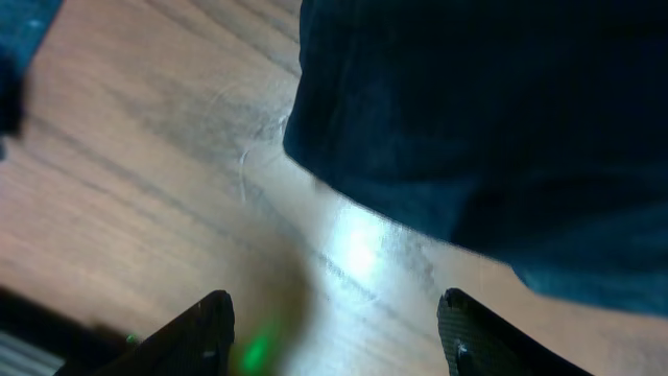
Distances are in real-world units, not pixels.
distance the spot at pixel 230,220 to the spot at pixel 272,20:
3.3 inches
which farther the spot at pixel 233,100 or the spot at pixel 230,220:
the spot at pixel 230,220
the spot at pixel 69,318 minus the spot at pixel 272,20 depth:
4.1 inches
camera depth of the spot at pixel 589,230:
4.2 inches
